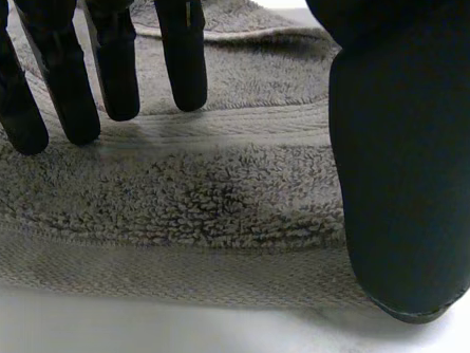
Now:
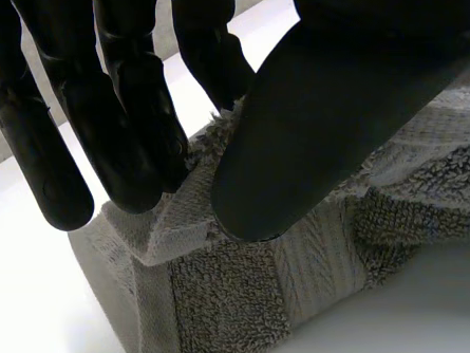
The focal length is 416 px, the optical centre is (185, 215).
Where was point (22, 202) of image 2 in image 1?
out of view
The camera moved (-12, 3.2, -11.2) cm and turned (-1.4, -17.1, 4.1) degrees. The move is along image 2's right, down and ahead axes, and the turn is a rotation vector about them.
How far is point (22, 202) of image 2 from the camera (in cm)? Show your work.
In image 1: out of view, so can't triangulate
Depth by eye: about 47.8 cm
